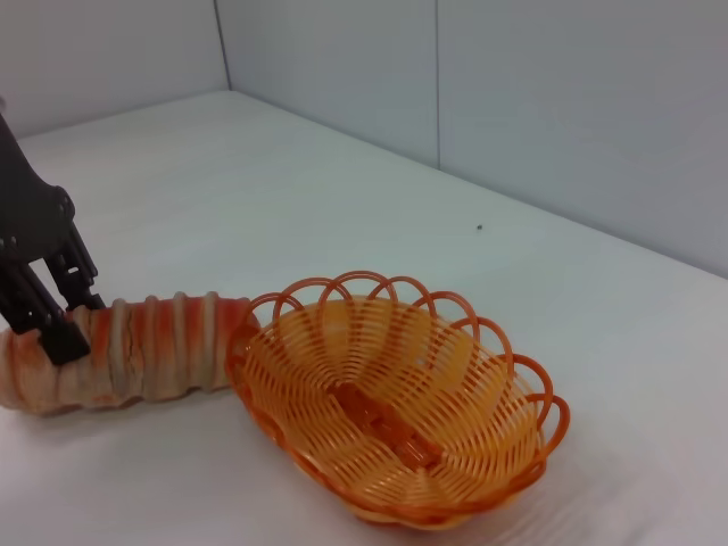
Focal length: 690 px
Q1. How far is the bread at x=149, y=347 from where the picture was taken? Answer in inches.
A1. 14.7 inches

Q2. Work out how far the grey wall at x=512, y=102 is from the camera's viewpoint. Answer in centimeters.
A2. 56.2 centimeters

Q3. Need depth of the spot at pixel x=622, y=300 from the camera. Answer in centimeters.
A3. 44.8 centimeters

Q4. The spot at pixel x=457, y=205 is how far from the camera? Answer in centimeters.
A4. 59.1 centimeters

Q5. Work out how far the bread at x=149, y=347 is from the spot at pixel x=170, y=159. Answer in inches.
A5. 16.4 inches

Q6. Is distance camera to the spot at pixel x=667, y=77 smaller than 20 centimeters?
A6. no

